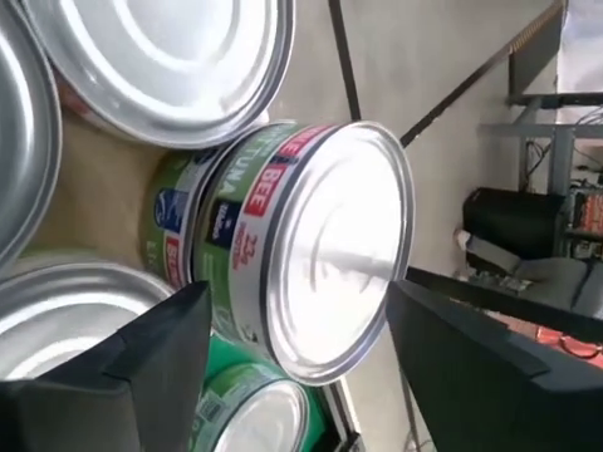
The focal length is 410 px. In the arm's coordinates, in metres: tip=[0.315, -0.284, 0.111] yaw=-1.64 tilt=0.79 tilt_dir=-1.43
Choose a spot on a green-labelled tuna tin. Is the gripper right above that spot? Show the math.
Green-labelled tuna tin: at (295, 251)
Going straight down, the gripper lands at: (292, 291)
Gap right in the picture ≈ 0.001 m
Gap up in the picture ≈ 0.011 m
Picture right, in the arm's axes = (cos(yaw), sin(yaw)) = (cos(-1.64), sin(-1.64)) = (-0.069, -0.998)
Picture up, in the arm's axes = (-sin(yaw), cos(yaw)) = (0.998, -0.069)
Move = gap right · picture right + gap up · picture up = 0.001 · (-0.069, -0.998) + 0.011 · (0.998, -0.069) = (0.011, -0.002) m
Target = tip + move = (0.315, -0.284) + (0.011, -0.002) = (0.326, -0.286) m
Distance to move = √(0.011² + (-0.002)²) = 0.011 m
Lined up (within 0.02 m)? 0.011 < 0.02, so yes
